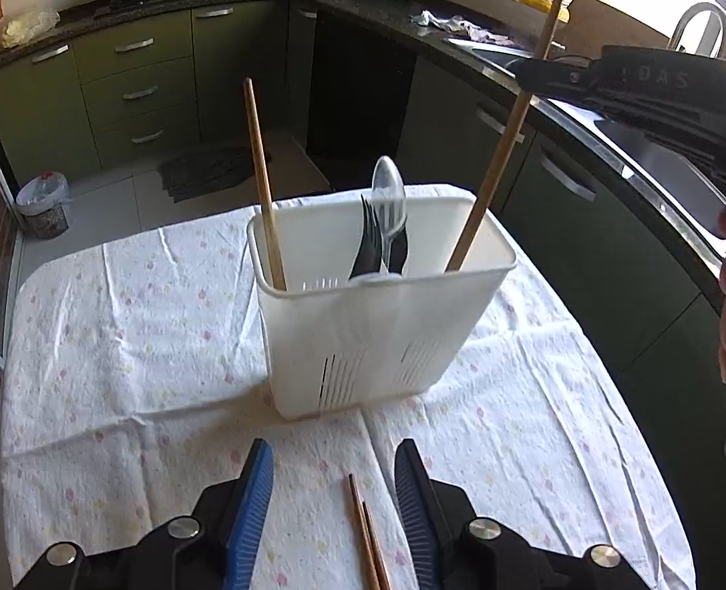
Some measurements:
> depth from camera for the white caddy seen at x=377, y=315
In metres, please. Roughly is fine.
Roughly 0.22 m.
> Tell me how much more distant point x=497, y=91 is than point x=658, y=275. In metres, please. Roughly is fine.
Roughly 0.19 m.
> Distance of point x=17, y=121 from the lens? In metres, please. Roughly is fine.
Roughly 1.10 m.
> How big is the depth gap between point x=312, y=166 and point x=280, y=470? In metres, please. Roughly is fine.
Roughly 1.47 m.
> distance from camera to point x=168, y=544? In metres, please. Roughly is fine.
Roughly 0.07 m.
